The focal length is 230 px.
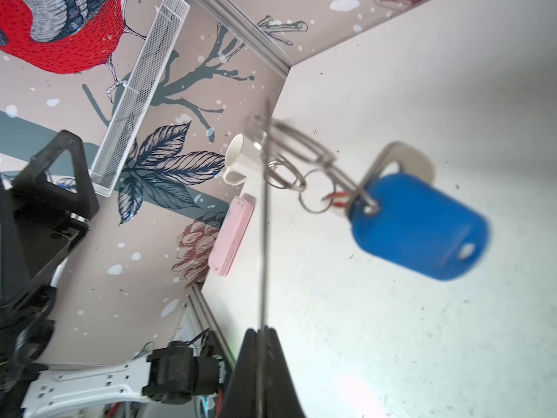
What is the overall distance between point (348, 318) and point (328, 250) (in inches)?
3.94

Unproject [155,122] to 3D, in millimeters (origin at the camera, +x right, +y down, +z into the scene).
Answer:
(-339, -222, 614)

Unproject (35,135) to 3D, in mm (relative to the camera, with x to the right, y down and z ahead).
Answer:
(-555, -157, 491)

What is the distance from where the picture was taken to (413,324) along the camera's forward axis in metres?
0.278

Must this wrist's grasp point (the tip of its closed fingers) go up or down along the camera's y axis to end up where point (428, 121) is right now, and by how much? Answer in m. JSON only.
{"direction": "up", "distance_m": 0.164}

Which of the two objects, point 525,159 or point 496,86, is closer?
point 525,159

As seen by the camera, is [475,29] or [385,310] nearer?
[385,310]

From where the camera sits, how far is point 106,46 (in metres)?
0.527

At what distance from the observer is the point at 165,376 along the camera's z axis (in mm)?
402

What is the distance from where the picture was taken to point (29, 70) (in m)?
0.466

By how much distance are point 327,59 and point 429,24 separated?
9.30 inches

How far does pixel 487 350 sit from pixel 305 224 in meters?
0.281

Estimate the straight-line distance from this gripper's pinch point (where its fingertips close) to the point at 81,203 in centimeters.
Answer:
21.9

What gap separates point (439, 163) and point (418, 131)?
59 millimetres

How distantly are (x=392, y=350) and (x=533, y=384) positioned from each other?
4.31 inches

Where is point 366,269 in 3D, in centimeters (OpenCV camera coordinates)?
(12.1, 7.8, 33.9)

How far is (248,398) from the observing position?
0.062m

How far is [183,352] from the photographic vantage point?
43.0cm

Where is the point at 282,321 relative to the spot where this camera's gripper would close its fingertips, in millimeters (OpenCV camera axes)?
(13, 140, 331)

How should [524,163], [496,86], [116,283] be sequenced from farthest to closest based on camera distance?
1. [116,283]
2. [496,86]
3. [524,163]

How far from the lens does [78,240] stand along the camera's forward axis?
0.707 ft

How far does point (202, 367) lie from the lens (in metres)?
0.455

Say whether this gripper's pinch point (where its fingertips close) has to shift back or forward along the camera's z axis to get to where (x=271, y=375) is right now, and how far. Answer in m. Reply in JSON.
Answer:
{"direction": "back", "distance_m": 0.025}

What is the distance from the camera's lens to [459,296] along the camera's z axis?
0.257 meters

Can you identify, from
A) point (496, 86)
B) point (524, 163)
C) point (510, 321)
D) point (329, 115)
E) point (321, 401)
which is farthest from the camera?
point (329, 115)

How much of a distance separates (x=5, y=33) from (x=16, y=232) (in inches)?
24.16

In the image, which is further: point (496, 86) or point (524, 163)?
point (496, 86)
